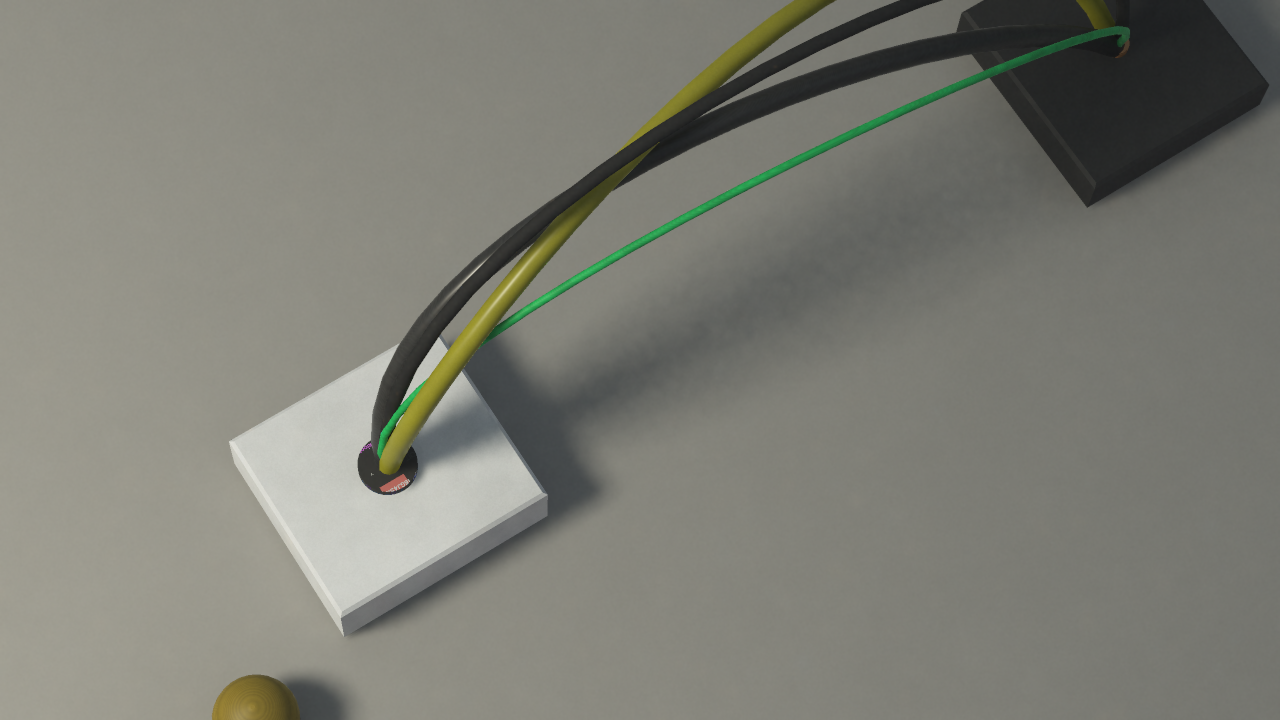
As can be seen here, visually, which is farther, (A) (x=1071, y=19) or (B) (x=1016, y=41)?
(A) (x=1071, y=19)

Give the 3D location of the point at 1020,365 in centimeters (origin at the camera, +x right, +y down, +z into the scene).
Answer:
(19.8, 0.3, 163.2)

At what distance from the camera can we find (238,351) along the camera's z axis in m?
1.620

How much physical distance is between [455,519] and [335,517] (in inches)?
2.33

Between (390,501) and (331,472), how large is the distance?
33mm

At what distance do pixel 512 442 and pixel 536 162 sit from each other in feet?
0.573

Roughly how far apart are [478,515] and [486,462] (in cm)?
2.8

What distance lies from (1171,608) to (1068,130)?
10.18 inches

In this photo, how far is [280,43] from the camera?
168.5 cm

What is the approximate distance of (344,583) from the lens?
1.538 meters

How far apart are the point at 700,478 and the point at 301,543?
20.8cm

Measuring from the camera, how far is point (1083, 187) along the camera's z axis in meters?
1.654

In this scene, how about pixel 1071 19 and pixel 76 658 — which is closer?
pixel 76 658

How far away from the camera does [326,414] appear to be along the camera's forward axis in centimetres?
156.9

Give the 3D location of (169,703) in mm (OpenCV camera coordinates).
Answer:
(-232, 170, 1550)

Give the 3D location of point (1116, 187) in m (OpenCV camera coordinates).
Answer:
(0.253, -0.091, 1.664)

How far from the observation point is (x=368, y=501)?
1.553 m

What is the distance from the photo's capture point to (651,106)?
167.9cm

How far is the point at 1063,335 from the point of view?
64.52 inches

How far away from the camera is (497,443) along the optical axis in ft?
5.141
